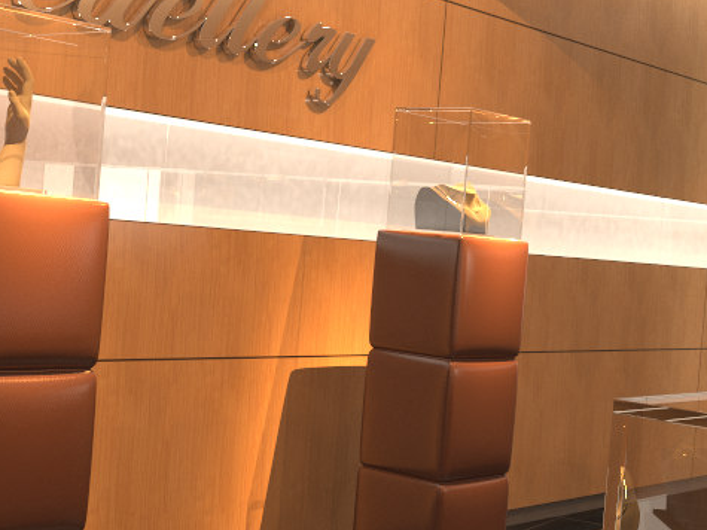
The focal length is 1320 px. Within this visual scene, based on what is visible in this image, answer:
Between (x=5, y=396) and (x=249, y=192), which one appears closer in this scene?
(x=5, y=396)

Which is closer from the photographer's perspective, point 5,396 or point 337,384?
point 5,396

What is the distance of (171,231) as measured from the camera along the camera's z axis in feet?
16.8

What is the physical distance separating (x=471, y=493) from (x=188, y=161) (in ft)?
5.62

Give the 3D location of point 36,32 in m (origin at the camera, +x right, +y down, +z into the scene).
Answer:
(-0.86, -0.64, 3.76)

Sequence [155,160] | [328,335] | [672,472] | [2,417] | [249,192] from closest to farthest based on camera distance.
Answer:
[672,472]
[2,417]
[155,160]
[249,192]
[328,335]

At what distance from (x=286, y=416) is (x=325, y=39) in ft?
5.22

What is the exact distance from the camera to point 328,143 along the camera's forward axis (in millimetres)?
5706

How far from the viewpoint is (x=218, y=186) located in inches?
208

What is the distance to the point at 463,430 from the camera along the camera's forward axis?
17.0 feet

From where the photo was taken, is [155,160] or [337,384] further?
[337,384]

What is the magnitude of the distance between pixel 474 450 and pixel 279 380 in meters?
0.89

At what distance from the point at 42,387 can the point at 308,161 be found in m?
2.09

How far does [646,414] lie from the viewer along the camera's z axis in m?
2.08

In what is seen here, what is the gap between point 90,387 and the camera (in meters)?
3.93

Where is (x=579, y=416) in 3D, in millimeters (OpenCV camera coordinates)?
(1260, 844, 7274)

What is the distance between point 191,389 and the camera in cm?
525

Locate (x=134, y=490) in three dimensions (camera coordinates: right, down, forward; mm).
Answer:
(-816, 850, 5088)

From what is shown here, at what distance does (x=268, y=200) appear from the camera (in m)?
5.48

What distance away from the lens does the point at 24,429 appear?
377cm

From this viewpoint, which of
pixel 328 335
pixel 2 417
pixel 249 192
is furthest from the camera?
pixel 328 335

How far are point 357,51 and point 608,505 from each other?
3.86m

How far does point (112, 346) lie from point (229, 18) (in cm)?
135
